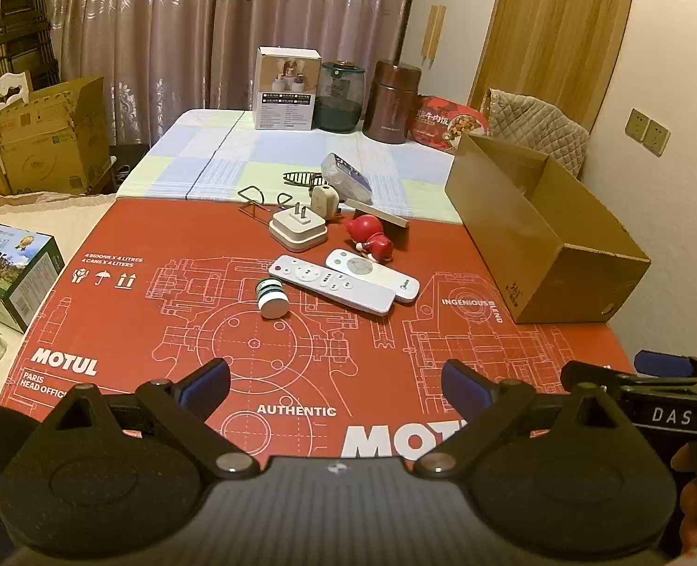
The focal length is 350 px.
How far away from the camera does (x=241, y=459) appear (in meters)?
0.06

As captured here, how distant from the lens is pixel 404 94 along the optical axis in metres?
0.71

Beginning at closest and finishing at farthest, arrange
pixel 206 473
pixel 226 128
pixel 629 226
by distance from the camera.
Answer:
1. pixel 206 473
2. pixel 226 128
3. pixel 629 226

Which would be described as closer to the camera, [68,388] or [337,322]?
[68,388]

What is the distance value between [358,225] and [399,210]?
0.460ft

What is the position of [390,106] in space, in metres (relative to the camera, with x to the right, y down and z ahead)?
(0.099, -0.403, 0.724)

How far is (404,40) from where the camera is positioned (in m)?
1.32

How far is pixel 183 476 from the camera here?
2.05 inches

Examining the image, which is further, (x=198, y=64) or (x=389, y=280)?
(x=198, y=64)

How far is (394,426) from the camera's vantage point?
0.29 metres

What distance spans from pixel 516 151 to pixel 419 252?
1.056ft

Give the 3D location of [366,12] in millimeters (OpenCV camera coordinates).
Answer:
(94, -1251, 1253)

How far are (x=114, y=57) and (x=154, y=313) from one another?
1683 millimetres

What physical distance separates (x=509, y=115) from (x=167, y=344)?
0.96 meters

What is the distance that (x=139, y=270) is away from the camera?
0.37 m

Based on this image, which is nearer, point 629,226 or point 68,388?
point 68,388

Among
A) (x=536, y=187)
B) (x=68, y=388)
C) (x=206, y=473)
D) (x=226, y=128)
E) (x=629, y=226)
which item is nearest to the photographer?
(x=206, y=473)

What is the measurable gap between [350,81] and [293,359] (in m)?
0.65

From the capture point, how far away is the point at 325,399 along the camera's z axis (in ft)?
0.99

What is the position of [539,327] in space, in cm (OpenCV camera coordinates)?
(25.7, 6.0, 41.6)

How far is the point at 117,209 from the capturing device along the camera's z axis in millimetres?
451

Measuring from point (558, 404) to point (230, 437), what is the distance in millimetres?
255

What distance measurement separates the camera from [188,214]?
470mm
